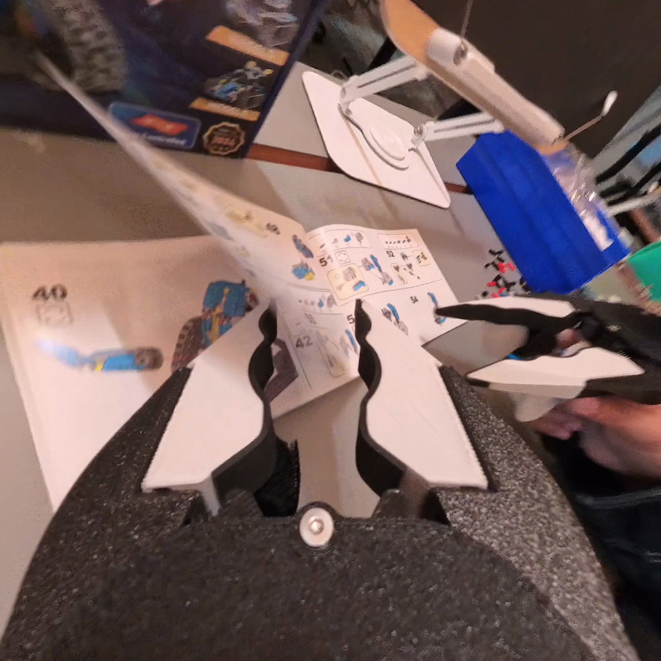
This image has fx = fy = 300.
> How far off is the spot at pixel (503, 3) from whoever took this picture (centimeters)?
23 cm
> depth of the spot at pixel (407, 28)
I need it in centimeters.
22 cm
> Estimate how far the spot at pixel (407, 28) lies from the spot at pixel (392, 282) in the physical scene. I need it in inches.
7 in
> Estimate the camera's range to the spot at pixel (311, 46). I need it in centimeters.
184 cm
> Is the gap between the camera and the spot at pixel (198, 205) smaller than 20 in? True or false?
true
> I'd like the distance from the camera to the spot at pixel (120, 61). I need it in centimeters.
15 cm
